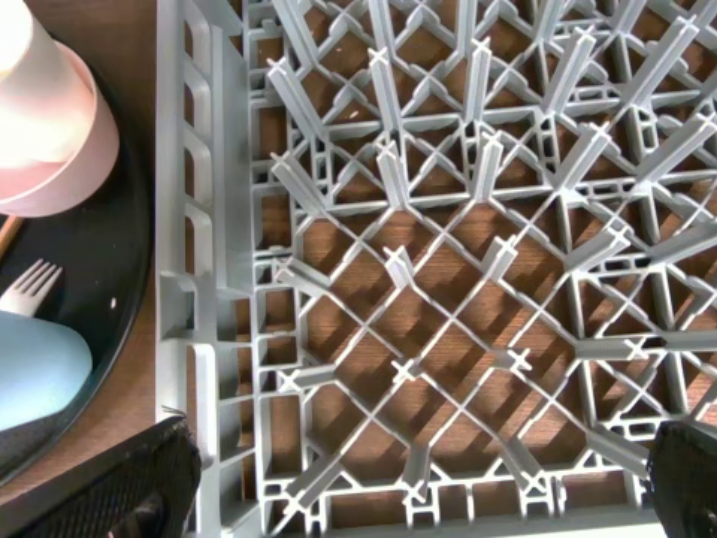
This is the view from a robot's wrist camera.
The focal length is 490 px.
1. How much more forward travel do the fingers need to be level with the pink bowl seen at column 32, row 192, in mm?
198 millimeters
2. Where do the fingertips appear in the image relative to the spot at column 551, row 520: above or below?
above
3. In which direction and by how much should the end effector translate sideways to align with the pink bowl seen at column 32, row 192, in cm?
23 centimeters left
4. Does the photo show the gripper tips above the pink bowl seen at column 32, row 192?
no
